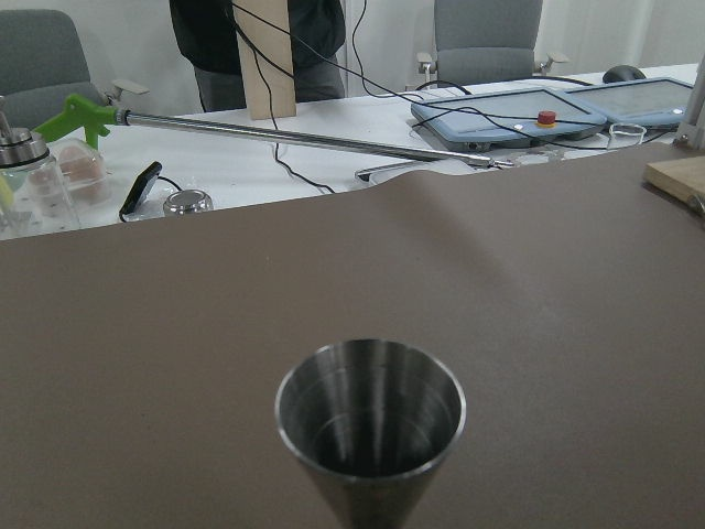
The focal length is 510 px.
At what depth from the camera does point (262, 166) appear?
2.708 feet

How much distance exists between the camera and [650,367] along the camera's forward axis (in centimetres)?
29.2

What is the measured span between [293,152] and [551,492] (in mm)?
734

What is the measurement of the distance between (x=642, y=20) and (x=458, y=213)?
240.2 cm

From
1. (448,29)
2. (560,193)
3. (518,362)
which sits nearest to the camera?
(518,362)

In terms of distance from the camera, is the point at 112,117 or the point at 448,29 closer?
the point at 112,117

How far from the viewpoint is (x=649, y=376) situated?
286 millimetres

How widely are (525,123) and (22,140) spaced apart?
2.406 feet

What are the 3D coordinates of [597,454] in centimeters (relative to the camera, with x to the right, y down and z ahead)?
(11.7, 9.0, 24.5)

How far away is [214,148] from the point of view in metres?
0.901

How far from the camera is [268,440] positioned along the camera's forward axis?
0.839 ft

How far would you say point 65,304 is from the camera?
35.3 cm

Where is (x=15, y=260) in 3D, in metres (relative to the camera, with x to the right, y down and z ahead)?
(-0.266, -0.005, 0.403)

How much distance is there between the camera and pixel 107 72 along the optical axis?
2.019m

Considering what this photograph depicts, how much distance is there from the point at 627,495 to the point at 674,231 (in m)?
0.273

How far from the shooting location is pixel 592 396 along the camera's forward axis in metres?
0.275

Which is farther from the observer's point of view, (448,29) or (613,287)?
(448,29)

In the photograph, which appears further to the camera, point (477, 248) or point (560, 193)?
point (560, 193)

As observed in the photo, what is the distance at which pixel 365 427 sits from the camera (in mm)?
158

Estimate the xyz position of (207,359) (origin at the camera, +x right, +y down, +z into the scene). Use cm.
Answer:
(-8.7, 5.5, 30.5)

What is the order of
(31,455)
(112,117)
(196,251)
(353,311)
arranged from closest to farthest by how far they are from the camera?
(31,455) → (353,311) → (196,251) → (112,117)

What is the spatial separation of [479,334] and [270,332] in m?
0.131

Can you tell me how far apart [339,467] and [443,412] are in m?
0.044
